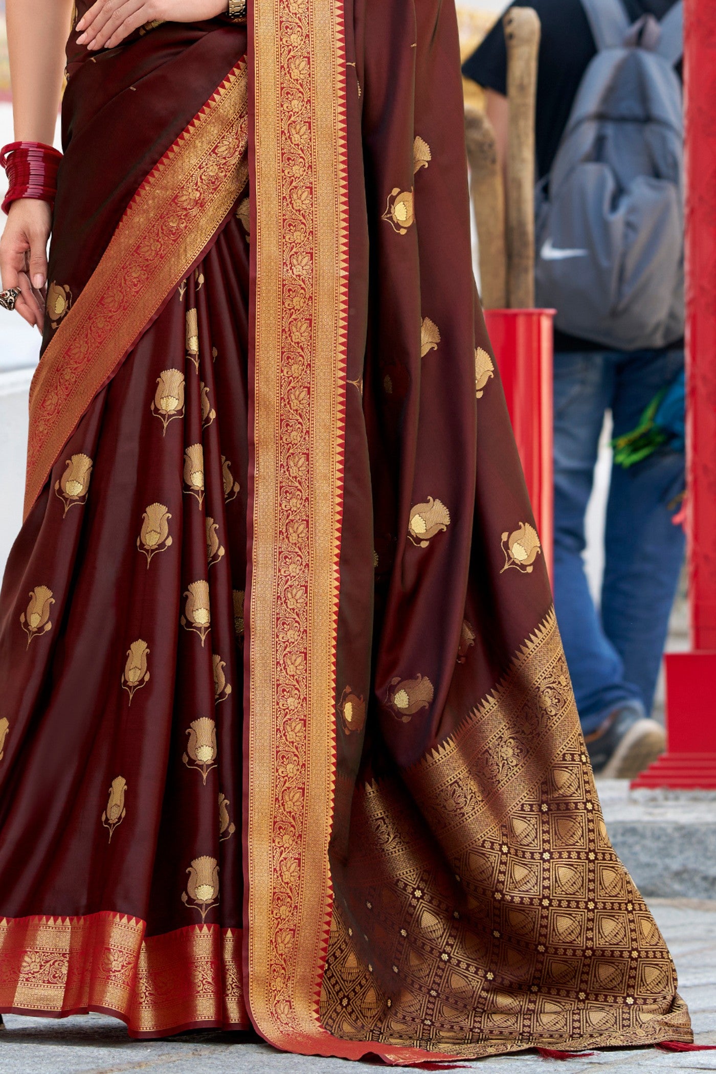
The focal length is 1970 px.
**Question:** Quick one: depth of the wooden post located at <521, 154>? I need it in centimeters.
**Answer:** about 290 centimeters

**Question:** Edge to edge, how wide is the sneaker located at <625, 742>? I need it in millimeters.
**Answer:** about 100 millimeters

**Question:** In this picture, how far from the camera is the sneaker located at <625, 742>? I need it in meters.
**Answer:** about 3.07 meters

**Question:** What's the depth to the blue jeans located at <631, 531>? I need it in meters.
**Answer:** about 3.19 meters

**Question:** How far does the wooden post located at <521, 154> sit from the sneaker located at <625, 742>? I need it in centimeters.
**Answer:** about 92 centimeters

